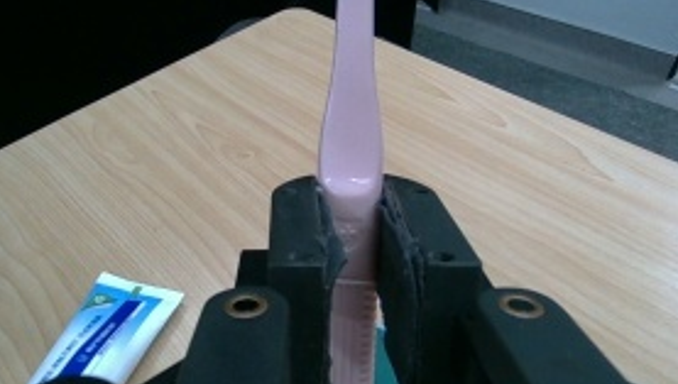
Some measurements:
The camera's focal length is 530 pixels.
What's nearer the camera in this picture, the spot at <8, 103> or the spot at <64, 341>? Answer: the spot at <64, 341>
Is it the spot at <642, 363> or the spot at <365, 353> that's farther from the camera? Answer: the spot at <642, 363>
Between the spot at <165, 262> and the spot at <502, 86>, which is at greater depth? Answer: the spot at <502, 86>
